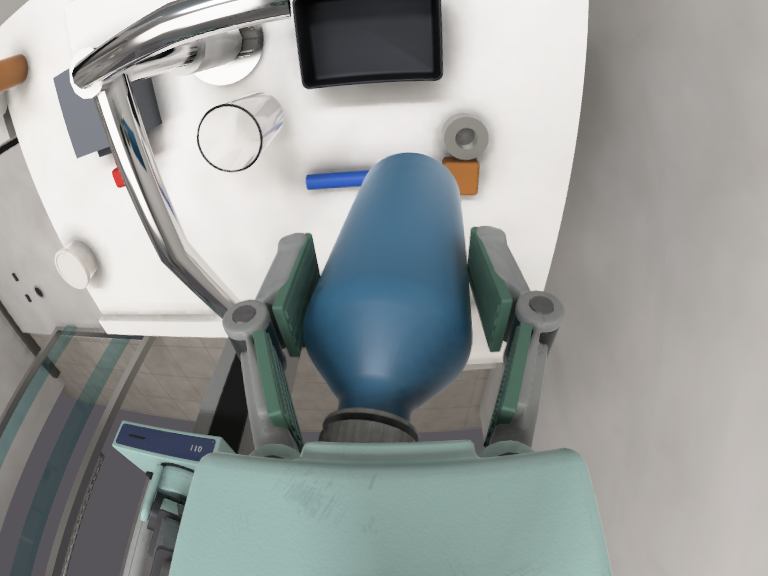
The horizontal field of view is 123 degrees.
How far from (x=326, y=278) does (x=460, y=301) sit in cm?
4.4

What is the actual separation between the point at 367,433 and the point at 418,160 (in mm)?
144

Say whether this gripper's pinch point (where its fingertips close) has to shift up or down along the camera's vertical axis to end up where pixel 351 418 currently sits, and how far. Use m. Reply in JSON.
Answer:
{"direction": "down", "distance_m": 0.041}

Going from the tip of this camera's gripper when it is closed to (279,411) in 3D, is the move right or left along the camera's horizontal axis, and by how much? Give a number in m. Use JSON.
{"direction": "left", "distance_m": 0.027}

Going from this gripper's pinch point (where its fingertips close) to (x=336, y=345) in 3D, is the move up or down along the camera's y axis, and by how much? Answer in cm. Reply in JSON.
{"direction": "down", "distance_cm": 2.4}

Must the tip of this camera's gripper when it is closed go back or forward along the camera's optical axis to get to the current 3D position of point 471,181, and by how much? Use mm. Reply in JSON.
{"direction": "forward", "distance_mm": 265}

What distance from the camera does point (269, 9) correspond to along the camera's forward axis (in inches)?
4.23

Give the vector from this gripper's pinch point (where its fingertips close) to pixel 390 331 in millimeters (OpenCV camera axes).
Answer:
(-1, 19, -36)

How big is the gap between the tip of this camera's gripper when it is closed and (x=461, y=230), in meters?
0.041

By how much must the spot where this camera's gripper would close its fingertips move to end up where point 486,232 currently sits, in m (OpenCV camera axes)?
(0.035, -0.014, -0.008)

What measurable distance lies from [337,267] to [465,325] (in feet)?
0.150

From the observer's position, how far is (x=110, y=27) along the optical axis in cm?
26.6

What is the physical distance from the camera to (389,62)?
1.101 ft

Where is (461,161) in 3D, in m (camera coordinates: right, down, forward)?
(0.090, -0.146, 0.391)

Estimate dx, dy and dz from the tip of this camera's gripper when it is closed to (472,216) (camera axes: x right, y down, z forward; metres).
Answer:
(0.115, -0.088, 0.325)

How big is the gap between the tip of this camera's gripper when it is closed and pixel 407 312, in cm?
3.8

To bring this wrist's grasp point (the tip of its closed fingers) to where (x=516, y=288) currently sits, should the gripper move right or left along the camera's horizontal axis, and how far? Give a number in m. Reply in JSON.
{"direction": "right", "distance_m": 0.038}

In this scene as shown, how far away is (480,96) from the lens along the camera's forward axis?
0.359 metres

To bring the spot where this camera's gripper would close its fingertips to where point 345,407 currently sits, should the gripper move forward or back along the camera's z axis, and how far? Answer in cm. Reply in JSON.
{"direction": "back", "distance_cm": 4.1}

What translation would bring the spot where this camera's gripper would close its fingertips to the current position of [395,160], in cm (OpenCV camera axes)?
(0.3, -6.1, 4.7)
